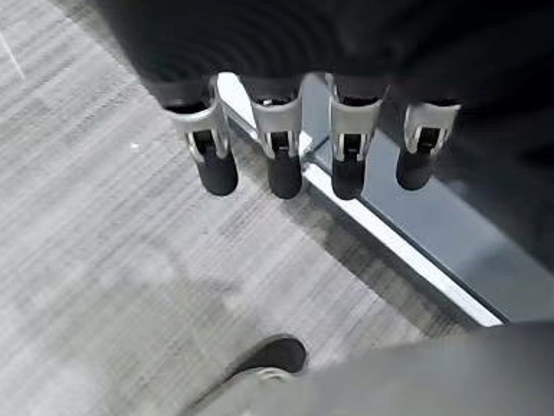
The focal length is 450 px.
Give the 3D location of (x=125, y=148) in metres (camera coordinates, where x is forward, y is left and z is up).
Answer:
(0.714, 0.217, 0.081)

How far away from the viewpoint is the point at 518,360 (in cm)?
8.4

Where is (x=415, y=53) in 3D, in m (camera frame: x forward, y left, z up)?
(0.085, -0.025, 0.028)

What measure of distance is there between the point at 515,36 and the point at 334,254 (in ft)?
1.973

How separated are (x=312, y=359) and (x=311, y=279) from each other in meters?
0.113

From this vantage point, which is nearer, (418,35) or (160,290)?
(418,35)

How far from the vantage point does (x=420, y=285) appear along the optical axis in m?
0.507

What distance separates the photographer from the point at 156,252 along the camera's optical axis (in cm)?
65.4

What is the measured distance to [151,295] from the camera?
0.631 m

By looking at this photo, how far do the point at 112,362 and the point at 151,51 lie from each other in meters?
0.585

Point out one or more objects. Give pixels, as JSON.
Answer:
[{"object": "grey floor", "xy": [23, 277]}]

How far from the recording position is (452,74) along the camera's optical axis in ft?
0.282

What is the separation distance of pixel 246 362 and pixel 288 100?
502 millimetres

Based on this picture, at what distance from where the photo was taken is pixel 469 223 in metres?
0.514

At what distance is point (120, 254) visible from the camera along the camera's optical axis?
0.652 metres

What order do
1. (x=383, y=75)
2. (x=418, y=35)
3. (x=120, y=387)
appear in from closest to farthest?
1. (x=418, y=35)
2. (x=383, y=75)
3. (x=120, y=387)

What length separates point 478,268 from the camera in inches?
19.45

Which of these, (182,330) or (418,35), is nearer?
(418,35)
